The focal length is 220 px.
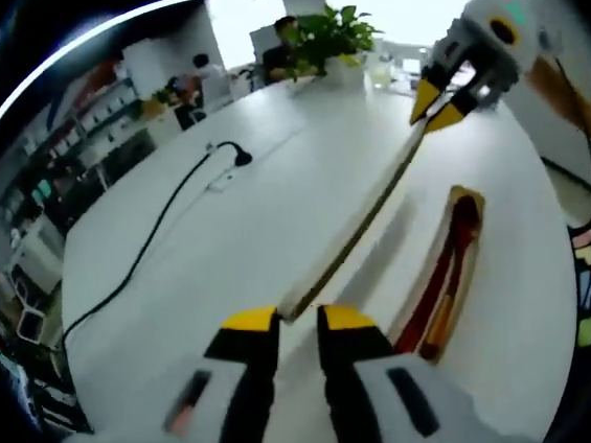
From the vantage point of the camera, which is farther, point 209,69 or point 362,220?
point 209,69

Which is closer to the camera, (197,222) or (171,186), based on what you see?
(197,222)

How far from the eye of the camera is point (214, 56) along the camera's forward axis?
9.883 ft

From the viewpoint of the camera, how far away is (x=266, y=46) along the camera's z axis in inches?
79.02

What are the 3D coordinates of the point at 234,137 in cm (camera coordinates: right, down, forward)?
(-16.3, -22.3, 53.9)

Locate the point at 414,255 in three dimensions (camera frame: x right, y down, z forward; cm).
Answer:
(12.0, 3.6, 19.6)

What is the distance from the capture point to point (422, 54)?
0.744m

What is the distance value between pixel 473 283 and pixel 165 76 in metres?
5.110

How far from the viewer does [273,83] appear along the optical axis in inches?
47.82

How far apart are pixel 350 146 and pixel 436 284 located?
0.936ft

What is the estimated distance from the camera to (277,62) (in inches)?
46.32

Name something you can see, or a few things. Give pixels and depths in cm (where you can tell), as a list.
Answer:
- long pale wooden case lid (362, 225)
- potted plant (327, 30): 59.2 cm
- tray (464, 269): 16.6 cm
- white table (242, 245): 26.1 cm
- black cable (153, 237)

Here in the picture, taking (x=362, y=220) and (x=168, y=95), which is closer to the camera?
(x=362, y=220)

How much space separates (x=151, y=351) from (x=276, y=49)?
1.718m

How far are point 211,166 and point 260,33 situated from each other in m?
2.593

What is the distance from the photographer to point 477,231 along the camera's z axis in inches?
7.05

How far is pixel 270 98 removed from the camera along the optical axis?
0.802 meters

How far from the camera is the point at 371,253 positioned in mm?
212
